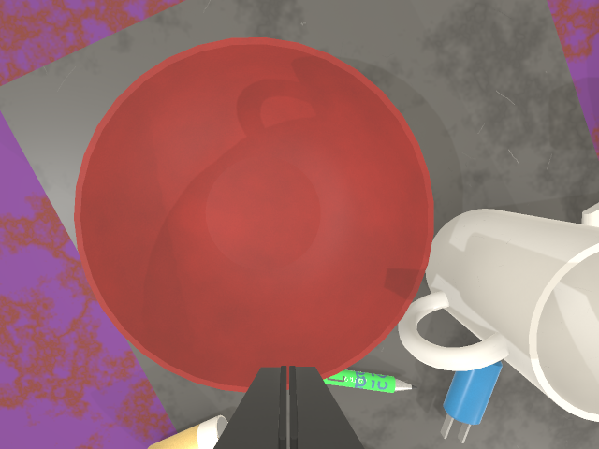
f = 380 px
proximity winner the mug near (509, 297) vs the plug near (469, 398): The mug.
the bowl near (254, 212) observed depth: 9.3 in.
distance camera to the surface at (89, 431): 10.1 in.
